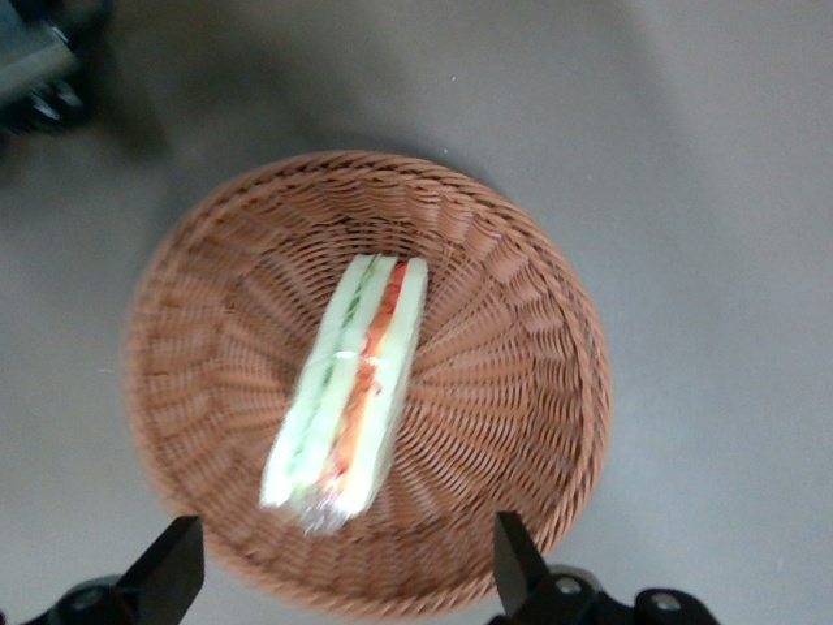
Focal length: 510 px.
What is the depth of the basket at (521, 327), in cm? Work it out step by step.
Physical size ~ 28.6 cm
Edges: (125, 384), (611, 384)
Apparent size = 611 - 125 = 486 px
Depth = focal length * physical size / apparent size = 510 * 28.6 / 486 = 30.0 cm
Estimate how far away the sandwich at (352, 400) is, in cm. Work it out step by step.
Physical size ~ 15.5 cm
Edges: (302, 528), (408, 259)
Apparent size = sqrt((408 - 302)**2 + (528 - 259)**2) = 289 px
Depth = focal length * physical size / apparent size = 510 * 15.5 / 289 = 27.4 cm
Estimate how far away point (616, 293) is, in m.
0.323
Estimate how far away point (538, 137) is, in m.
0.306
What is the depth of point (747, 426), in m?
0.335
